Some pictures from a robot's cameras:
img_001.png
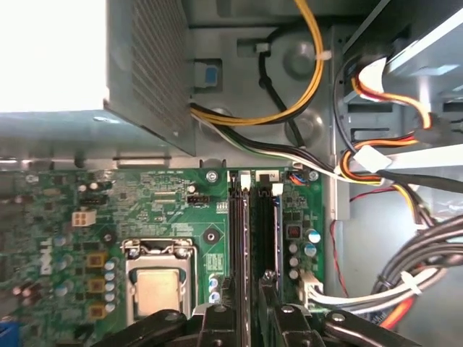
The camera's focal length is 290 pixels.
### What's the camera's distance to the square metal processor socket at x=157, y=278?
7.9 in

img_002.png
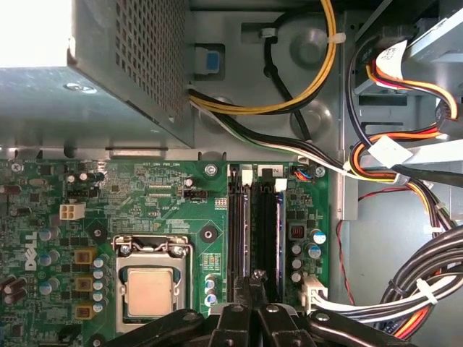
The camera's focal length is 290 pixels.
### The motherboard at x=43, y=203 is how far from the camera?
7.6 in

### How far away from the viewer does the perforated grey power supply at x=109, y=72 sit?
2.6 in

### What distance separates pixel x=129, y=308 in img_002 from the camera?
7.4 in

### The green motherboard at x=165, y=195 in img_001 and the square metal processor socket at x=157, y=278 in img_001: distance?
2.3 in

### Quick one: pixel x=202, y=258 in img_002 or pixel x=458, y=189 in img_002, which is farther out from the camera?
pixel x=202, y=258 in img_002

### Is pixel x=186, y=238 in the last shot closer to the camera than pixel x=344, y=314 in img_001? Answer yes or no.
no

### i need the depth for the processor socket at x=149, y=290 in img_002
7.4 in

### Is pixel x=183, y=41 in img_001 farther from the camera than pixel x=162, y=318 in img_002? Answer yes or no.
yes

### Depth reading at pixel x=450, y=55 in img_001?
5.1 in

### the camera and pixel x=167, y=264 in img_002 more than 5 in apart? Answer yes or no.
yes

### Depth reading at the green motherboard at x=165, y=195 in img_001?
8.2 in

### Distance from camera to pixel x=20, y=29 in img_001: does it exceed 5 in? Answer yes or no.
no

